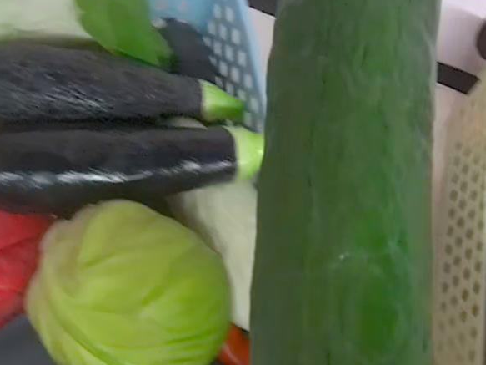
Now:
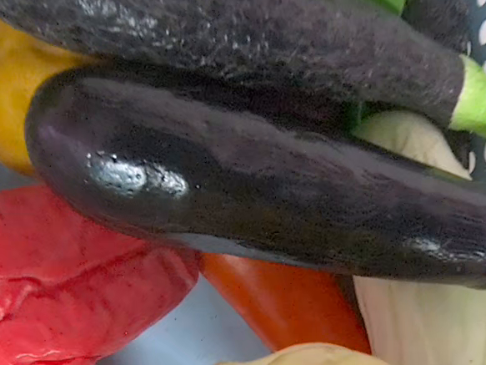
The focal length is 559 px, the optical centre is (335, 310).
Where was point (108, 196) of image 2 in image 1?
[16, 181]
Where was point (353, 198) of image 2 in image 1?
[147, 159]
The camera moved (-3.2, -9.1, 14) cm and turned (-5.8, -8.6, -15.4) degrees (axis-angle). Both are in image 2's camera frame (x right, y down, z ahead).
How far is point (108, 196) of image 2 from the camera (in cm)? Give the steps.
Same point in image 1: (16, 181)
Lens distortion: small, but non-square pixels can throw off triangulation
Estimated depth ~ 13.6 cm
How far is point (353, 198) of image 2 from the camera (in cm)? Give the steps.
Same point in image 1: (147, 159)
Lens distortion: small, but non-square pixels can throw off triangulation
Estimated depth ~ 14.9 cm
